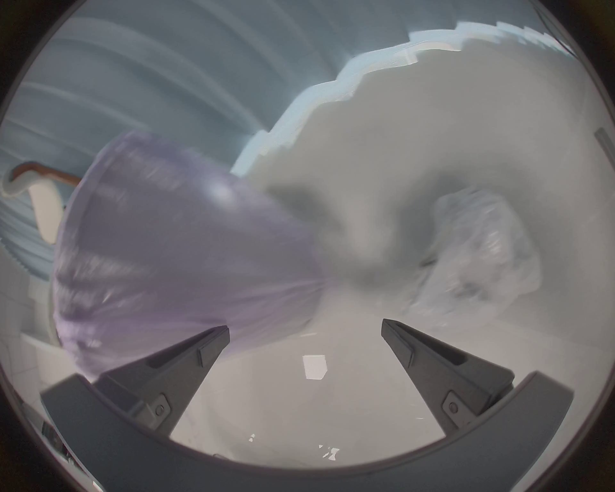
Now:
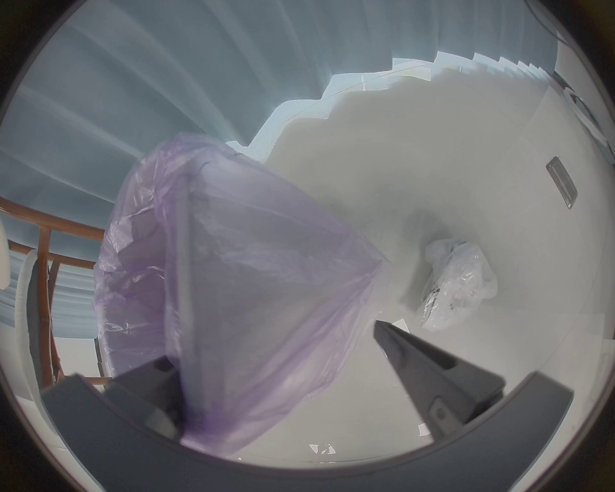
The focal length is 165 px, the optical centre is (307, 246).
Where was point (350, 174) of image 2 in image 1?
[356, 142]
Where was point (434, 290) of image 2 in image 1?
[428, 261]
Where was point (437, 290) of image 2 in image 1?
[433, 262]
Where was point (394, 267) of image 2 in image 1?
[394, 240]
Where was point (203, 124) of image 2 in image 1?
[233, 115]
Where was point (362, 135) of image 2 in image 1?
[373, 104]
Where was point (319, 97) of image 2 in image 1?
[335, 78]
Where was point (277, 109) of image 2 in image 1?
[299, 95]
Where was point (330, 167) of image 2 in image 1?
[338, 139]
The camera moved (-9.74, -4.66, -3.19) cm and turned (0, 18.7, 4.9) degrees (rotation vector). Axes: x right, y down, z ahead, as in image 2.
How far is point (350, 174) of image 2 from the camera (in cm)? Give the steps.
In image 1: (356, 142)
Lens distortion: too large to triangulate
Depth by eye ≈ 29.6 cm
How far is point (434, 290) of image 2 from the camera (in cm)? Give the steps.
In image 1: (428, 261)
Lens distortion: too large to triangulate
Depth by eye ≈ 16.1 cm
